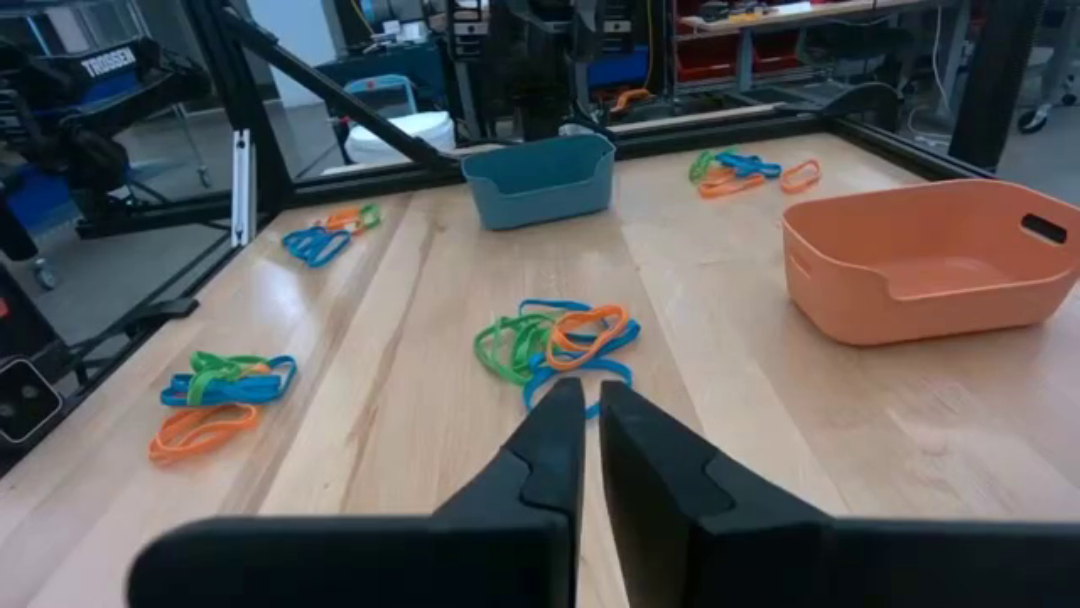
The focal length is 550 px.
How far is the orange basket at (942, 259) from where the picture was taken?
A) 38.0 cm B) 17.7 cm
A
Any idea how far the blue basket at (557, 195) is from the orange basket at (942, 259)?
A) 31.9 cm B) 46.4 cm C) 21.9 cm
A
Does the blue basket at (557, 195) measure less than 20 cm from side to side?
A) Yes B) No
A
